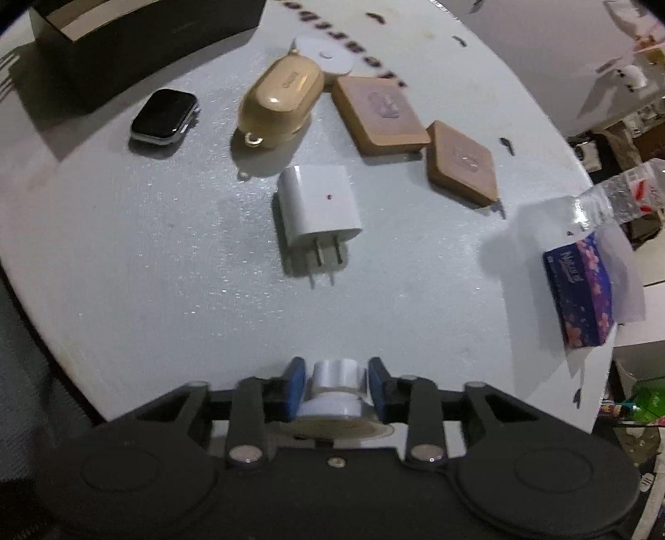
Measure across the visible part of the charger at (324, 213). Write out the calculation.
True span ≈ 4.3 cm
Endpoints: (283, 221), (356, 207)
Span in the image = √((356 − 283)² + (221 − 207)²) = 74 px
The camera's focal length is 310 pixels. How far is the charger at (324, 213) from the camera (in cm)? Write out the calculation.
Depth = focal length × true span ÷ span in the image = 310 × 4.3 ÷ 74 = 18.0 cm
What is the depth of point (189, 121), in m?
0.164
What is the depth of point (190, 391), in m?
0.084
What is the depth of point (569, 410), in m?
0.272
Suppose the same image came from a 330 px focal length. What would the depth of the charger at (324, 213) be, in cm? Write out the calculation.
Depth = focal length × true span ÷ span in the image = 330 × 4.3 ÷ 74 = 19.2 cm
